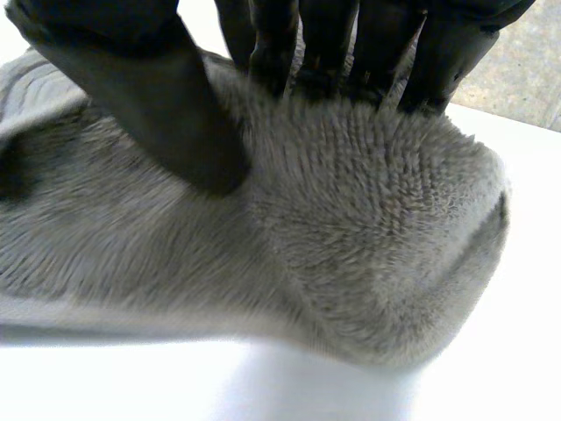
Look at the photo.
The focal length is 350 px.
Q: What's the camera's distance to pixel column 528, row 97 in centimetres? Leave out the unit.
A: 58.7
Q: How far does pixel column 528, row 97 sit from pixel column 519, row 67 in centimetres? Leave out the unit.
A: 5.3
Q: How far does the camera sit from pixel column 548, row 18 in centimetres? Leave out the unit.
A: 54.6
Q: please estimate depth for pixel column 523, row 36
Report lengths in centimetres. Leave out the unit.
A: 57.2
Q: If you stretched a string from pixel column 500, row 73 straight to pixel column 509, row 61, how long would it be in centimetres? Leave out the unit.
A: 2.1
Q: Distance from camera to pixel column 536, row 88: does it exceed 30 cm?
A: yes
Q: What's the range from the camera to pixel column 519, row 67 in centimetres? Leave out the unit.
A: 58.6
